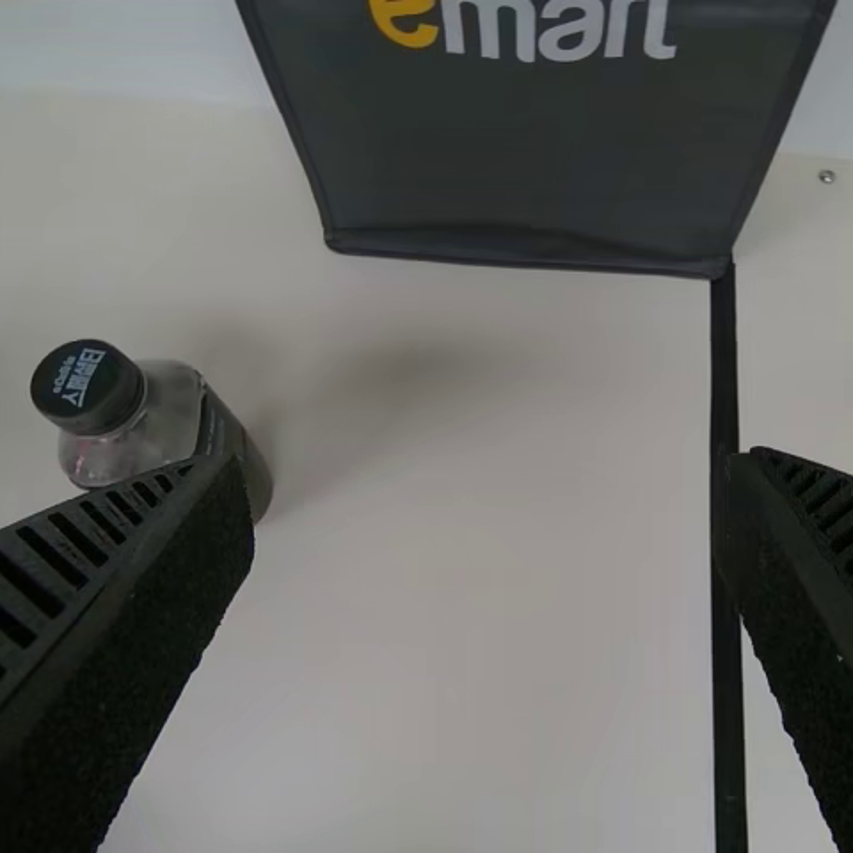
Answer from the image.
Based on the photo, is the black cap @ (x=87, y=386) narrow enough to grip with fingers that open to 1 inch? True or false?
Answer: False
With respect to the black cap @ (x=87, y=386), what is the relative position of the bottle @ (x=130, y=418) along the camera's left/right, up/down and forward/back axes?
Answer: 0.4 inches right / 0.5 inches down / 0.5 inches forward
